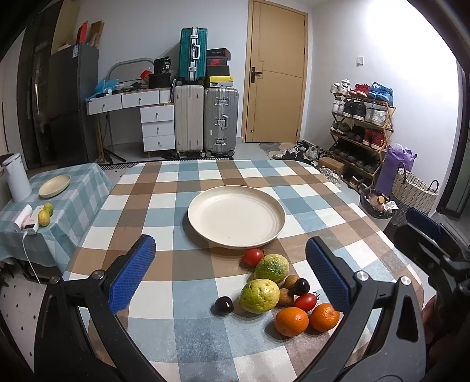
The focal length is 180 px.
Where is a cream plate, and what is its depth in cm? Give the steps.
Location: (232, 217)
Edges: (188, 217), (285, 217)
Size in the image = 285 - 188 = 97 px
Real size ~ 19.5 cm
Depth = focal length * real size / size in the image = 180 * 19.5 / 97 = 36.2 cm
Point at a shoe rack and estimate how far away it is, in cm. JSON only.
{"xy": [381, 154], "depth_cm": 115.6}
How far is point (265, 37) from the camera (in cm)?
178.5
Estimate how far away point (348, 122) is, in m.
1.547
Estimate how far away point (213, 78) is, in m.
1.648
